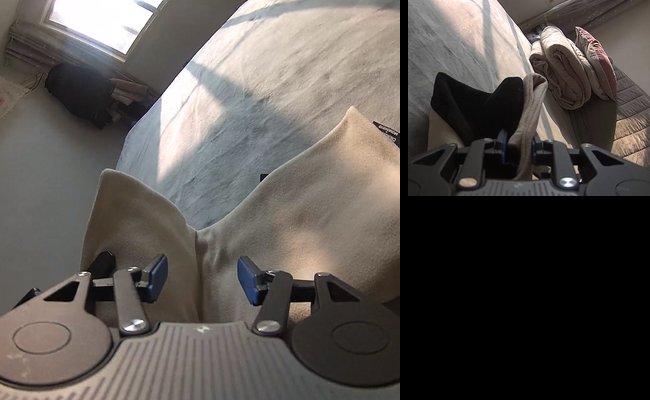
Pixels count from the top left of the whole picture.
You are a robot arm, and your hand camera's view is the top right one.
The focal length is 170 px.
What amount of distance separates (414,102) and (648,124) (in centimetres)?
123.0

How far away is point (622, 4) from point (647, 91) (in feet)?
5.816

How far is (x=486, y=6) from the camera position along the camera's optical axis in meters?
0.791

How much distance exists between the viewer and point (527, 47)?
49.38 inches

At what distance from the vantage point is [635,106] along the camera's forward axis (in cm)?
108.6

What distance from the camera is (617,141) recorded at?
956 millimetres

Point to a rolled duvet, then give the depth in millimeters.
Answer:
[563,71], 1070 millimeters

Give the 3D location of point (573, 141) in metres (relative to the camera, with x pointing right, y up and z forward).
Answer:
(0.260, -0.250, 0.949)

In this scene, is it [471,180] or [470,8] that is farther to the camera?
[470,8]

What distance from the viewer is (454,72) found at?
311 millimetres

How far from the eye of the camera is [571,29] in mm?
2369

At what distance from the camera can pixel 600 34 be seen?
2197 millimetres

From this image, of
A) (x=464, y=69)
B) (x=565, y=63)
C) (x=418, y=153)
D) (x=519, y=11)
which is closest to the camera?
(x=418, y=153)

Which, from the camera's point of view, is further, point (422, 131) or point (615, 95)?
point (615, 95)

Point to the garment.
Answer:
(531,105)

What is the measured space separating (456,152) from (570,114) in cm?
119.9

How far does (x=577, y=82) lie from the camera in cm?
112.1

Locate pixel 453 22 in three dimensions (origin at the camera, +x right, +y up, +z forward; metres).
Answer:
(-0.205, 0.209, 0.403)

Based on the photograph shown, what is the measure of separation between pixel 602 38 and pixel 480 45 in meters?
2.087

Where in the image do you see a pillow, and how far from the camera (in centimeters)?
[597,60], 102.6 centimeters
